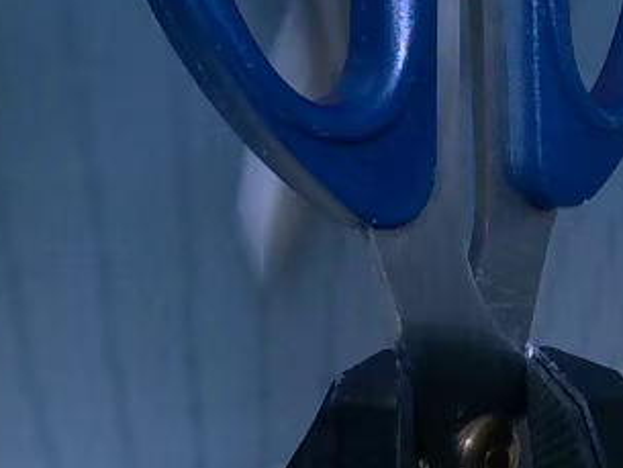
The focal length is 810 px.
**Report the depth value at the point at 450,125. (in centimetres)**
Approx. 9.1 centimetres

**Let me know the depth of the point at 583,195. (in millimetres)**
Approx. 95 millimetres

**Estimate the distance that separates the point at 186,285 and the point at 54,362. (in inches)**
Approx. 2.0 inches

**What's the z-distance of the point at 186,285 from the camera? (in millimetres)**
Approx. 272 millimetres

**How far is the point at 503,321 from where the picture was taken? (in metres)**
Approx. 0.095 metres

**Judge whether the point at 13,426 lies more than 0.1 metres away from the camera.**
Yes

